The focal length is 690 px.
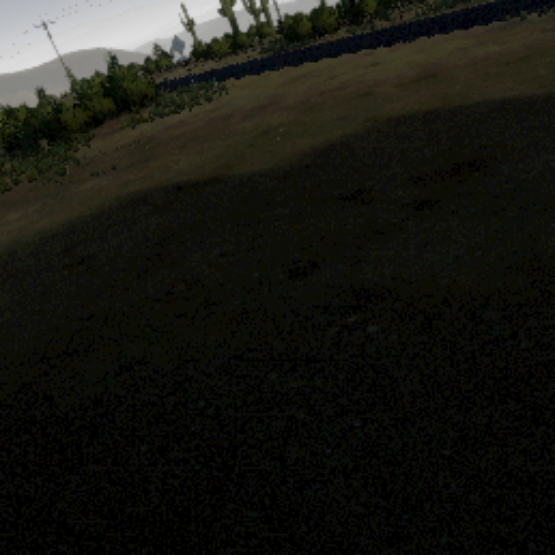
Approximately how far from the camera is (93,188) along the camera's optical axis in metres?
20.6

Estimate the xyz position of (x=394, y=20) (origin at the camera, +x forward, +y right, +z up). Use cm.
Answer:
(4390, 725, 1513)

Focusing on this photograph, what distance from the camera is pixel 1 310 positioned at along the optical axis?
11.1 m

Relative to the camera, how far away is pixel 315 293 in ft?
24.1

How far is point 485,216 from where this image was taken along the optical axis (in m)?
7.69

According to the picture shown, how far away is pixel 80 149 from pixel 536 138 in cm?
2463

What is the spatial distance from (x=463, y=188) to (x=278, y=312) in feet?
11.4

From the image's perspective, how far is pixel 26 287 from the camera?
12.1 meters

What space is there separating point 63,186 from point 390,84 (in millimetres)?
10312

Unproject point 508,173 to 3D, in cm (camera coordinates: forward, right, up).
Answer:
(894, 300, 138)

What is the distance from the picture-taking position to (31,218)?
19.4 m

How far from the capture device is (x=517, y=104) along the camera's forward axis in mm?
12570

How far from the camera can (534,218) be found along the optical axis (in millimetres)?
7030

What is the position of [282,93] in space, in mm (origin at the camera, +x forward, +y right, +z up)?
(26527, 381, 6403)

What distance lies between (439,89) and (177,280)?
9892 millimetres

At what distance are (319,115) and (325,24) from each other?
1289 inches

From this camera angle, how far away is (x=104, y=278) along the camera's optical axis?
11.0 meters
